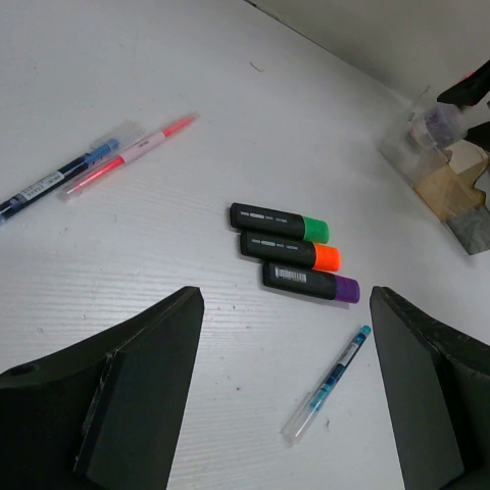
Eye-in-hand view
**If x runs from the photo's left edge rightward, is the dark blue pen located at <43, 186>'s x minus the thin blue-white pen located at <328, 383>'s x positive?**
no

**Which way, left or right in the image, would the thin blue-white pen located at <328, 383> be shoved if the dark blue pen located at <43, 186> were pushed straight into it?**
right

